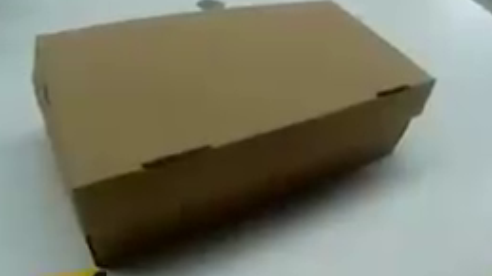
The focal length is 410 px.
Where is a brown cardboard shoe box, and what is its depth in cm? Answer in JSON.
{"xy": [185, 118], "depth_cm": 23.2}
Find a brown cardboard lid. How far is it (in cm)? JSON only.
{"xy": [143, 94], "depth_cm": 23.9}
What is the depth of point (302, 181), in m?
0.32
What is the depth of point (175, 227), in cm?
25.2
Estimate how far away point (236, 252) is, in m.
0.27
